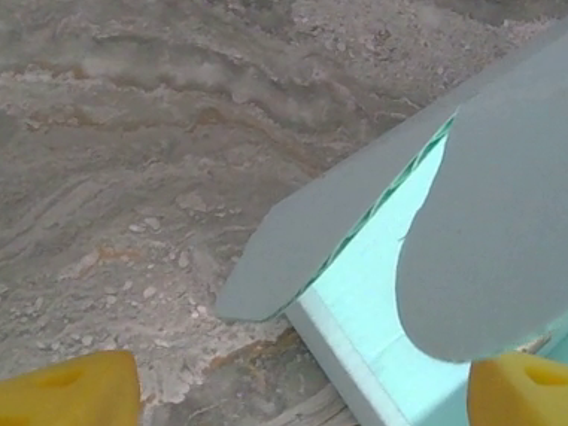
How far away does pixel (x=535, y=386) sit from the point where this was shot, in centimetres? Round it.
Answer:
That's 8 cm.
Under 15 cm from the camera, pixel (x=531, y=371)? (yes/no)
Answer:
yes
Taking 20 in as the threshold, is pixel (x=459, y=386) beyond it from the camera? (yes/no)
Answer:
no
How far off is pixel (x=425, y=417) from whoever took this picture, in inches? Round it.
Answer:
8 in.
